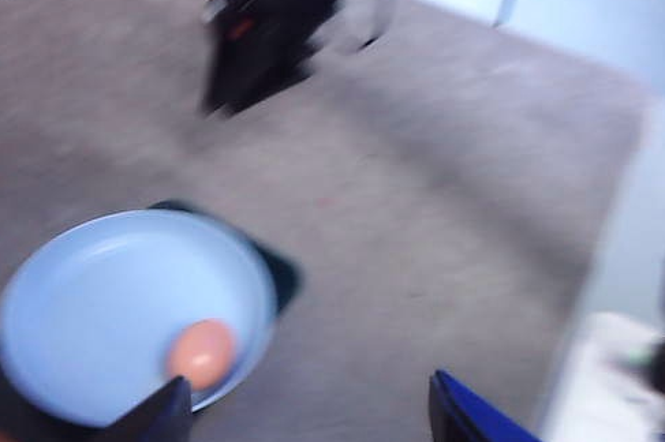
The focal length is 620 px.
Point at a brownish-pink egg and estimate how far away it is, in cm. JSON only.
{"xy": [202, 351], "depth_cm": 46.7}
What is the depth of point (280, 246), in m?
0.589
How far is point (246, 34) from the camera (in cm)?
49.2
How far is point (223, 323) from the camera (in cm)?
50.3
